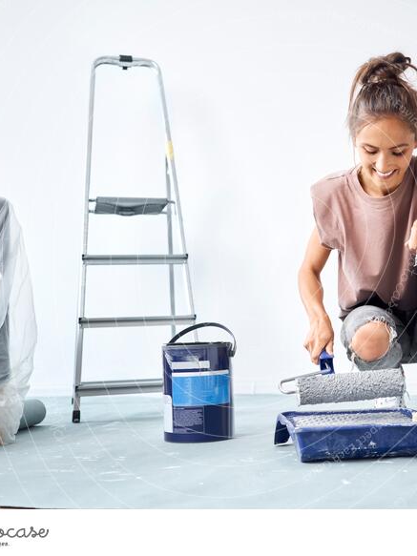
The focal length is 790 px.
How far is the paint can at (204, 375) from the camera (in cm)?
131.8
